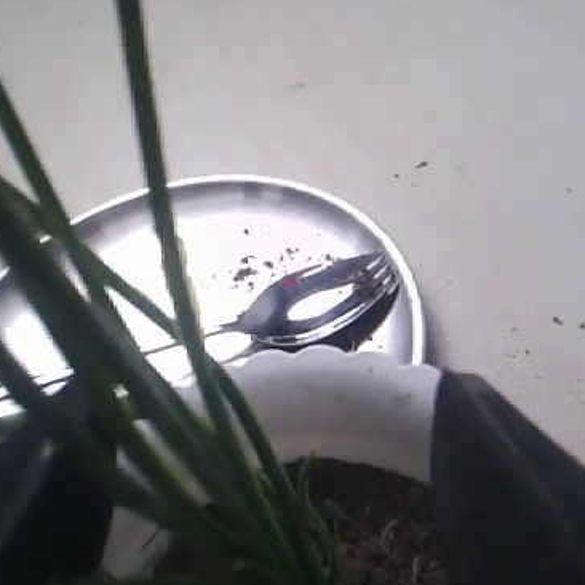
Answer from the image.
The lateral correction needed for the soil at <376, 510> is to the right.
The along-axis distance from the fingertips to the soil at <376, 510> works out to 5.6 cm.
